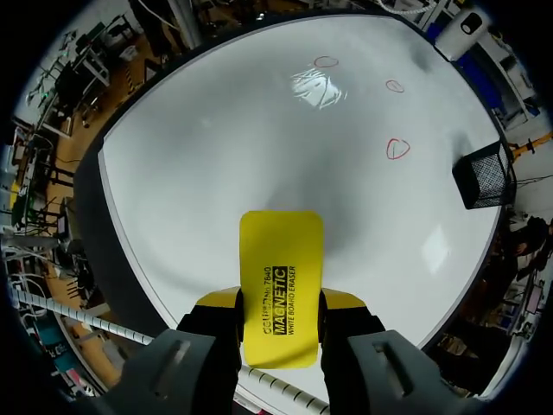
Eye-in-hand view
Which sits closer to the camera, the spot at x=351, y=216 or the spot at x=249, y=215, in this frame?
The spot at x=249, y=215 is closer to the camera.
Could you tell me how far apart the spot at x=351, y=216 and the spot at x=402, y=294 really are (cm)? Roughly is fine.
Straight line: 12 cm.
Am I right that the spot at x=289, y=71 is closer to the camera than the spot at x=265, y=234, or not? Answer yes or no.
no
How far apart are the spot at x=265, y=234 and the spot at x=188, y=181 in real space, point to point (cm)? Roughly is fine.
That's roughly 13 cm.
